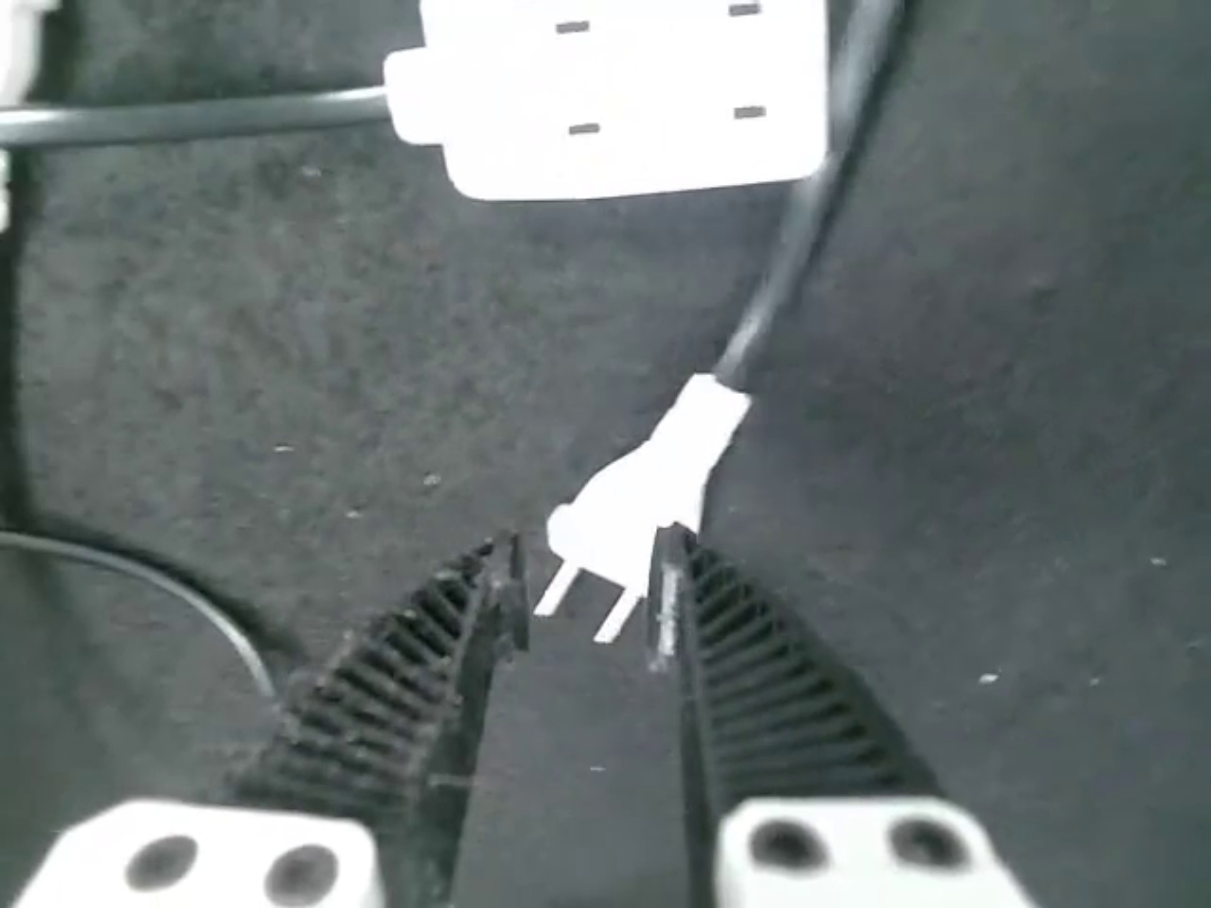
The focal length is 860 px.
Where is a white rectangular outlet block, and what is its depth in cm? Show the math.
Position in the image: (553, 99)
Opposite edges: (388, 100), (825, 100)
Size in the image = 825 − 388 = 437 px
Physical size ≈ 5.6 cm
Depth = focal length × physical size ÷ size in the image = 860 × 5.6 ÷ 437 = 11.0 cm
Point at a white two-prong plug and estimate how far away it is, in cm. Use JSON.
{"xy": [602, 534], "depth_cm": 15.7}
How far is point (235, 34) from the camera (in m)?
0.125
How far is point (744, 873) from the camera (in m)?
0.072
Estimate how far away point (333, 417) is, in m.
0.150
